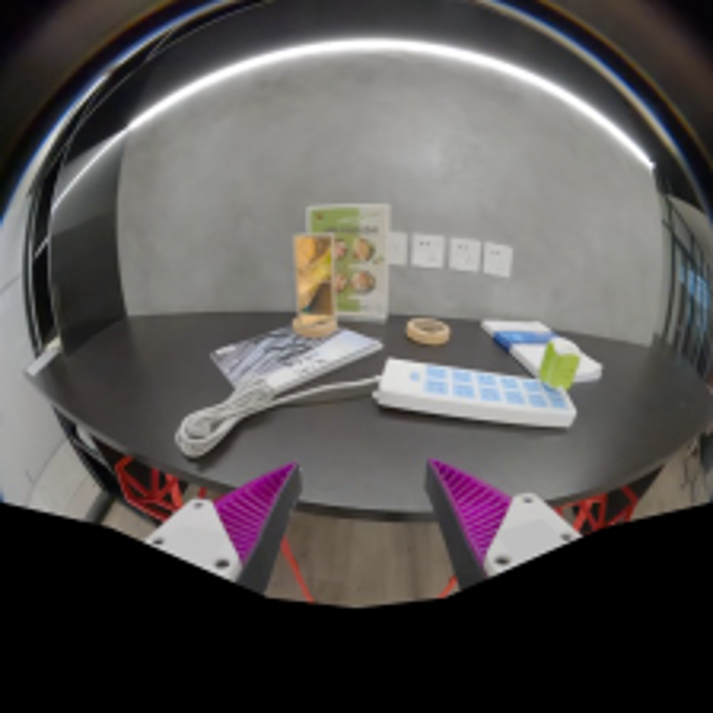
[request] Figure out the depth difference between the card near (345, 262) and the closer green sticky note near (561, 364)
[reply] 13.6 inches.
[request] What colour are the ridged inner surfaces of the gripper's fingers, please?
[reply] They are purple.
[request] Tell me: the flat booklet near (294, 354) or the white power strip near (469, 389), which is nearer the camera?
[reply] The white power strip.
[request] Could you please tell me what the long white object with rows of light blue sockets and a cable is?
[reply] It is a power strip.
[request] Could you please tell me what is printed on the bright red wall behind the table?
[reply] The wall is actually plain grey.
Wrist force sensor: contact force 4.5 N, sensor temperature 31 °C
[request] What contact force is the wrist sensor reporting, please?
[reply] 4.5 N
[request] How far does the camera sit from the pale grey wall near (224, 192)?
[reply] 26.1 inches.
